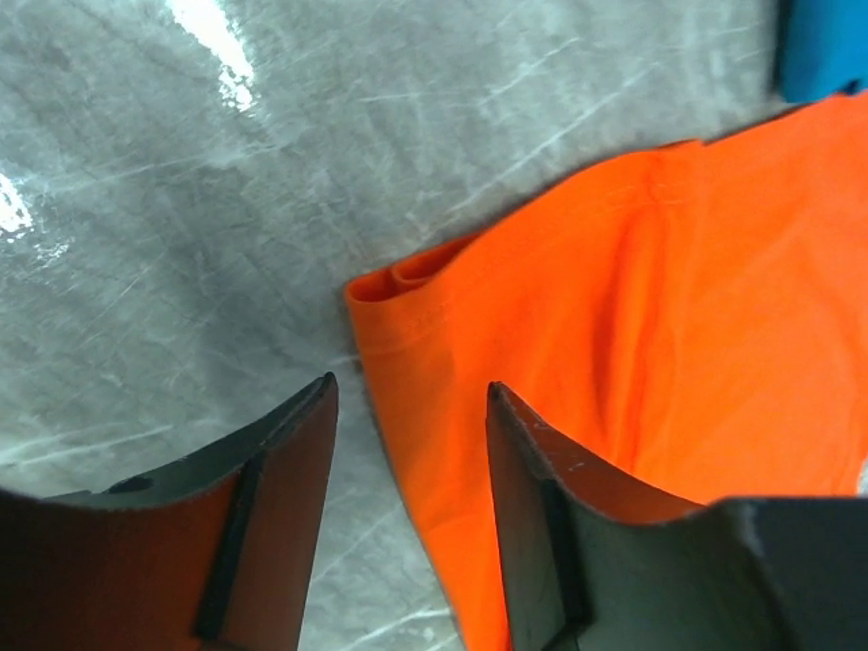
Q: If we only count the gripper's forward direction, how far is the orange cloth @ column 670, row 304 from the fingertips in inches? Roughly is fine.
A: 2 inches
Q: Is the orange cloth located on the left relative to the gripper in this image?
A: no
